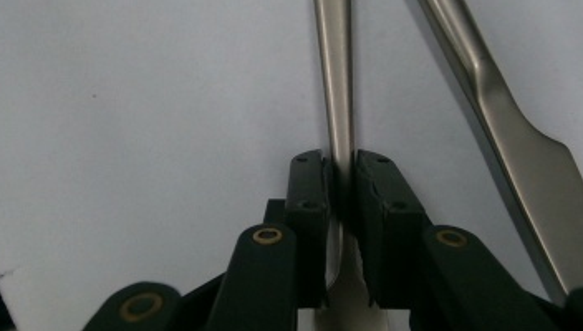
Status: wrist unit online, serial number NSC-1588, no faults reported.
Q: does point [285, 254] exceed 27 millimeters in distance from the camera
Return a boolean.
A: True
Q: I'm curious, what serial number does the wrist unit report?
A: The wrist unit's serial number is NSC-1588.
Q: Camera-to-spot at [332, 53] range, in millimetres?
A: 90
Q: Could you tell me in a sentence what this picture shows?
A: A black two-fingered gripper is closed around a slim metal utensil on a pale surface, with a silvery knife lying to the right.
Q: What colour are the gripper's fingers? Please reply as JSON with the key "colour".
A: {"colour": "black"}
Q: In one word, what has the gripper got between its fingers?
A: Utensil
